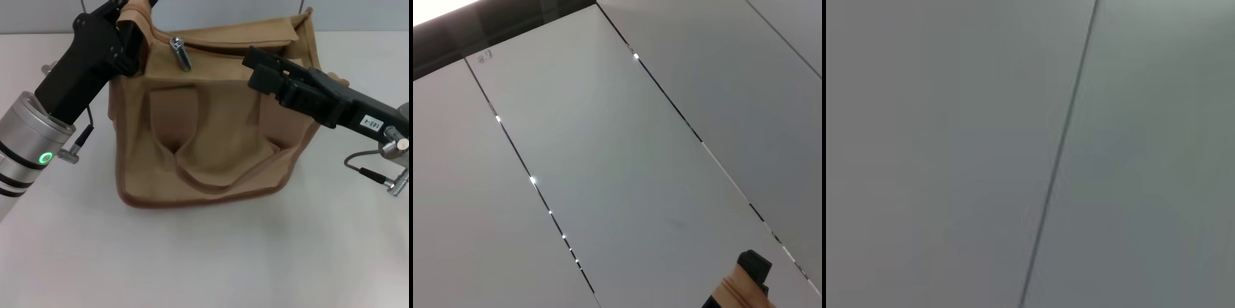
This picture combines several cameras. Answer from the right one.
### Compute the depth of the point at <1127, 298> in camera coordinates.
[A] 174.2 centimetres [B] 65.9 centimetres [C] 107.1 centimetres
[B]

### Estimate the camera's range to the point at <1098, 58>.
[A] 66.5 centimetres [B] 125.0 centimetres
[A]

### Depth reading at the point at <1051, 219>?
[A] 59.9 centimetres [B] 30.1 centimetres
[A]

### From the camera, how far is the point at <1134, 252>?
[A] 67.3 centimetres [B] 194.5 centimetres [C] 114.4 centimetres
[A]

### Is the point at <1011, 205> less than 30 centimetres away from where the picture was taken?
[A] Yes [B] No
[B]

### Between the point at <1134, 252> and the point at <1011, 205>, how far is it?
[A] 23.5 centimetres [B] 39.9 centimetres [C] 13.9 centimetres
[C]

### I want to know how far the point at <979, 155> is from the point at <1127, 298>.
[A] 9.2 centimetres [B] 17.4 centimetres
[B]

